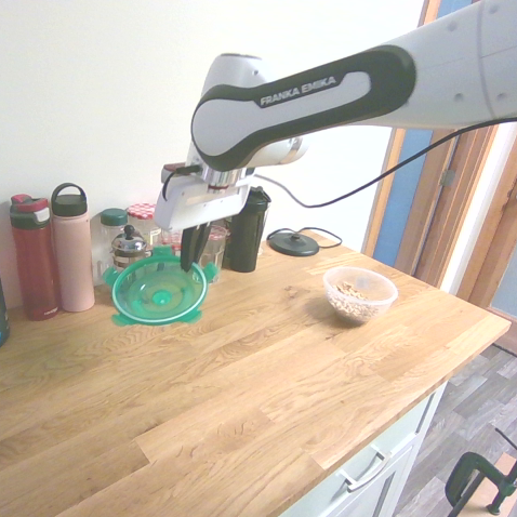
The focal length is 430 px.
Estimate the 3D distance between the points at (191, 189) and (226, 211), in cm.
11.8
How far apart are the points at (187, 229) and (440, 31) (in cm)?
44.1
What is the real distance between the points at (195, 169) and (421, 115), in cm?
31.9
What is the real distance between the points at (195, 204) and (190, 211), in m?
0.012
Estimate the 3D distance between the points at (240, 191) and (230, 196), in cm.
2.8
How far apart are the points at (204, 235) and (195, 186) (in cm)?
12.0
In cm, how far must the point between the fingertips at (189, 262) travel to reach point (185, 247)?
3.5
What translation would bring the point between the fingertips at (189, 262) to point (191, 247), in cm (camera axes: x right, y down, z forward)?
0.5, -2.6, -3.4
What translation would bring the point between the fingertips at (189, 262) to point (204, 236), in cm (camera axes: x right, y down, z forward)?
2.7, -4.5, -2.8
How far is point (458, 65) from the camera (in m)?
0.374
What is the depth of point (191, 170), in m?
0.632
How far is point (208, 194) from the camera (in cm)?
67.5
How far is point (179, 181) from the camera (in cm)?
62.1
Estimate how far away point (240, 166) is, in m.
0.515
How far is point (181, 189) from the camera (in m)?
0.616
